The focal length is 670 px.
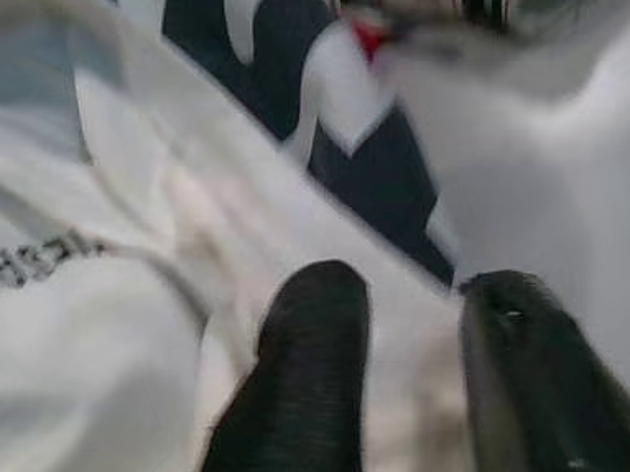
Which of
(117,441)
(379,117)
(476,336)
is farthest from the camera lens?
(379,117)

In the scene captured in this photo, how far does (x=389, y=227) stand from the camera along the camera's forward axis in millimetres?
164

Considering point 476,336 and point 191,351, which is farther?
point 191,351

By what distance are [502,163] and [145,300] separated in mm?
140

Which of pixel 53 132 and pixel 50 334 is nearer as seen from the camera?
pixel 50 334

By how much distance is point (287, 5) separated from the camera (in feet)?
0.60

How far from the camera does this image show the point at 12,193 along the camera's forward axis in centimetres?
19.8

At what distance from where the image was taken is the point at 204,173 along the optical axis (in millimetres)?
182

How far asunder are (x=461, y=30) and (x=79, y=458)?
0.817 feet

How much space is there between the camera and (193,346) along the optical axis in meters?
0.15

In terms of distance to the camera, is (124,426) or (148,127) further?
(148,127)

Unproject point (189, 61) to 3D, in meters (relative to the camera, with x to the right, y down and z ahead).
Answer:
(-0.037, -0.051, 0.199)

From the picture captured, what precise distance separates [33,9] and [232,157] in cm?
7.7

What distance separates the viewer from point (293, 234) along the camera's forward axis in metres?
0.16

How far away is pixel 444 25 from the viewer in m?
0.31

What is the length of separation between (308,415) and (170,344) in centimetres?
9.4

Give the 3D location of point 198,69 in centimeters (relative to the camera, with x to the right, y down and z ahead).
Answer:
(-3.3, -4.5, 18.5)

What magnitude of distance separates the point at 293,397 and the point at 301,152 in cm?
11.4

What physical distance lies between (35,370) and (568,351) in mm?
114

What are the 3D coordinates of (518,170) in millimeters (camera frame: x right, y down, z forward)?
(72, -23, 234)

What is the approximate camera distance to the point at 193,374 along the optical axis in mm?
150

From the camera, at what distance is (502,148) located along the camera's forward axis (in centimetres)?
24.4

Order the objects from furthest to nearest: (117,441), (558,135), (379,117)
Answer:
(558,135) > (379,117) > (117,441)
